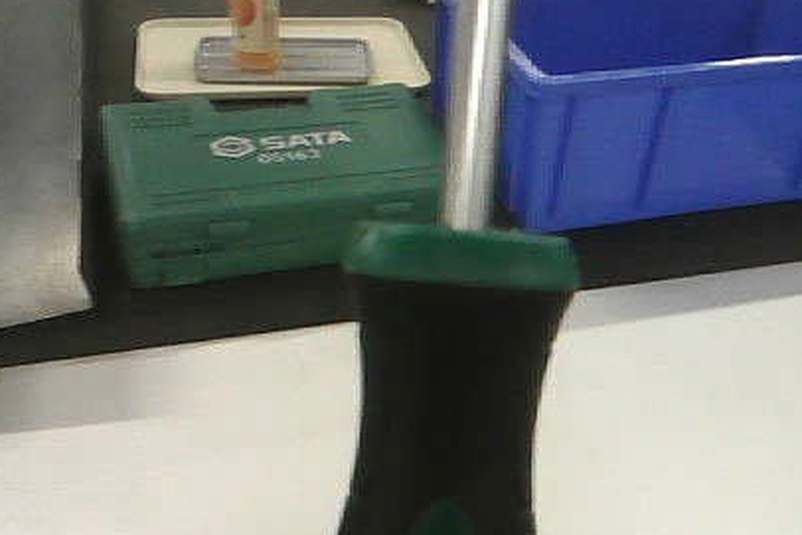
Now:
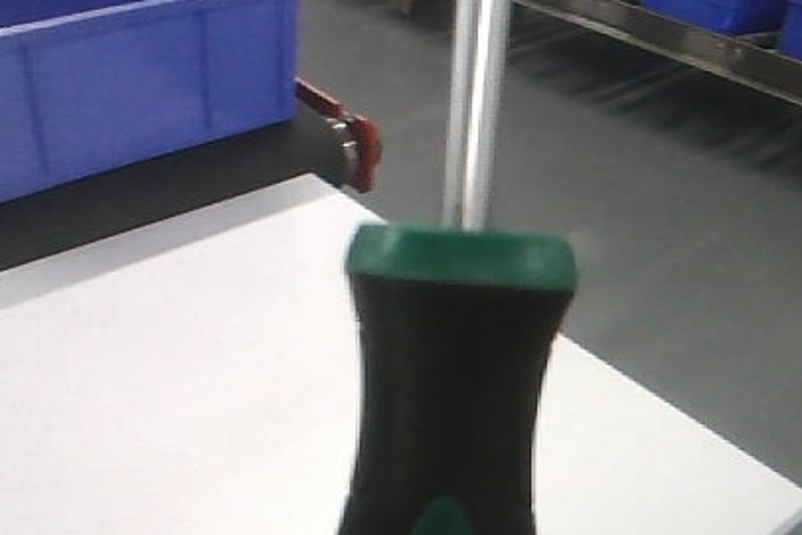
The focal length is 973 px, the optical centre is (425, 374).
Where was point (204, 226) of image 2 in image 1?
[772, 285]
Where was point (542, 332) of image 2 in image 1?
on the gripper
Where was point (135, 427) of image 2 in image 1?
[711, 481]
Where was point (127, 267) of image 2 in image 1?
[695, 312]
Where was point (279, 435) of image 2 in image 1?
out of view
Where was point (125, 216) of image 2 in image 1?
[695, 259]
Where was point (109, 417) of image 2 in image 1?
[685, 463]
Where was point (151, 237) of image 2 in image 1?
[718, 286]
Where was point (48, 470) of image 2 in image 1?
[630, 502]
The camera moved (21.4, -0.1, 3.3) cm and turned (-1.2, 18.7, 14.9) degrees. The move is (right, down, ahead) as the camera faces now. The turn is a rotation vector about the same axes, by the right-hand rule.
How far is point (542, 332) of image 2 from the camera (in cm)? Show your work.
In image 1: it moves with the camera, so can't triangulate
Estimated depth ≈ 9.9 cm
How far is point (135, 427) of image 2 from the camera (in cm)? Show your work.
In image 1: (711, 481)
Lens distortion: small
Without the rotation = (711, 481) rotated by (1.2, -18.7, -14.9) degrees = (403, 423)
Disparity in x = 403 − 135 = 268 px
Pixels from centre = 403 − 425 = -22 px
Depth = (focal length × move right − pixels from centre × move ahead) ÷ disparity = (973 × 21.4 − (-22) × 3.3) ÷ 268 = (20822.2 − (-72.6)) ÷ 268 = 20894.8 ÷ 268 = 78.0 cm
